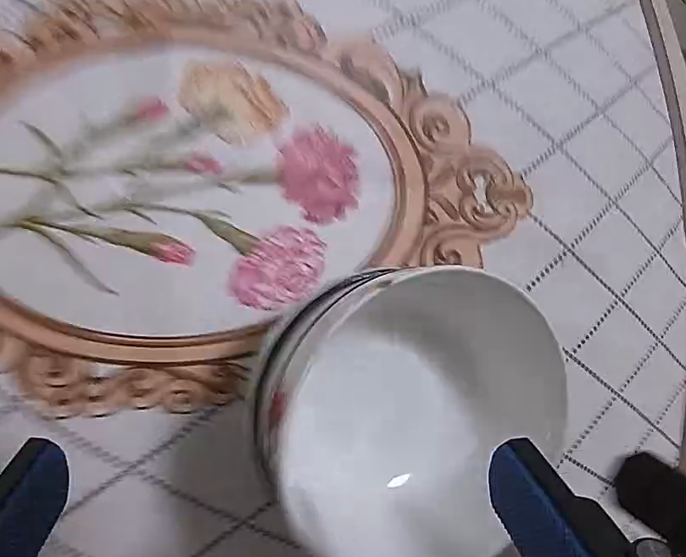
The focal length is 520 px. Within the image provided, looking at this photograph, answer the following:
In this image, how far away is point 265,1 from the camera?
0.803ft

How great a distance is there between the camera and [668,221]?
353mm

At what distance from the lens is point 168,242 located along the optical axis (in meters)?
0.225

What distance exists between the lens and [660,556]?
0.232 ft

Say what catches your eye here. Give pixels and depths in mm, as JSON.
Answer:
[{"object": "gold-framed flower medallion", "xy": [154, 206], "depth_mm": 223}]

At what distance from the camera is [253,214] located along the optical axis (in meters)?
0.239

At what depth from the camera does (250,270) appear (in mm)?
238

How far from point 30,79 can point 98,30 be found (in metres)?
0.041

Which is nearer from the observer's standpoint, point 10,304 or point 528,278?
point 10,304

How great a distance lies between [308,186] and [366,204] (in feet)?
0.103

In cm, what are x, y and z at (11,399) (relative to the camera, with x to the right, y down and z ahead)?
(-14.9, 5.5, 19.7)

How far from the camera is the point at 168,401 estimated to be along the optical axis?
223 millimetres

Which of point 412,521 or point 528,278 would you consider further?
point 528,278

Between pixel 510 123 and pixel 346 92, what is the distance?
0.352ft

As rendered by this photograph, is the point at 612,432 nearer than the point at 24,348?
No

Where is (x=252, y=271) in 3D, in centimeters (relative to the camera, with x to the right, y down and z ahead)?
(-4.2, -0.3, 23.8)

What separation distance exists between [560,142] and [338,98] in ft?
0.506

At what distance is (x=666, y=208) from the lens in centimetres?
35.3
